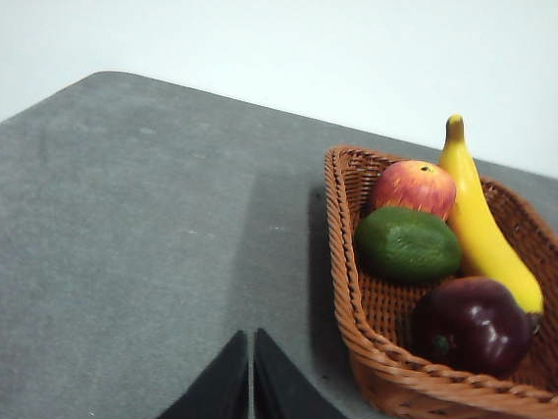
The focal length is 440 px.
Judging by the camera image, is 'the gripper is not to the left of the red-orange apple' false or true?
false

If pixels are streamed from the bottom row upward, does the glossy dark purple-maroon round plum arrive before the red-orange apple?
yes

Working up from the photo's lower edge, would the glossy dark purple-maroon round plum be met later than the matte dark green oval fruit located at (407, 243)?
no

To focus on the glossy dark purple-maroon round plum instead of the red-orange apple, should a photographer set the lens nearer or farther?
nearer

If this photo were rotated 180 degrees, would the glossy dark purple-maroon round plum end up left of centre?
yes

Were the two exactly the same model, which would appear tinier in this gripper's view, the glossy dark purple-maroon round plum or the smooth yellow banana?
the smooth yellow banana

